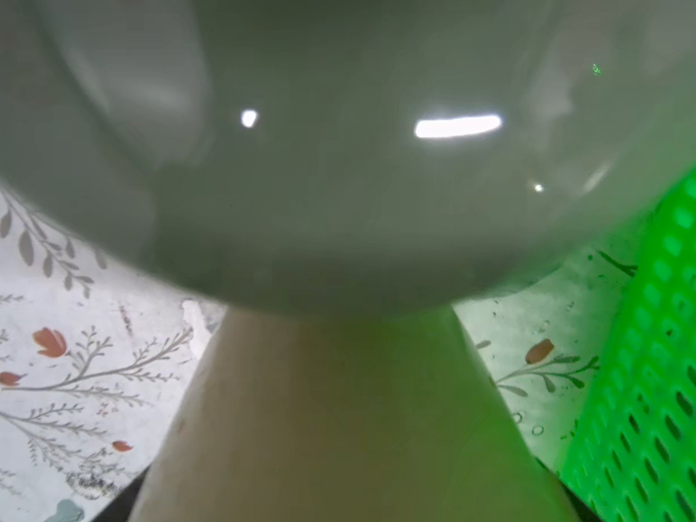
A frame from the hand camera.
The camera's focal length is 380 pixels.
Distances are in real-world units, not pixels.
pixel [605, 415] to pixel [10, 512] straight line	0.246 m.
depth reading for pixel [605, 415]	0.126 m.
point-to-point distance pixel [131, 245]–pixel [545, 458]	0.170 m.
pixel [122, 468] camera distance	0.160 m.
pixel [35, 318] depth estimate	0.133 m.
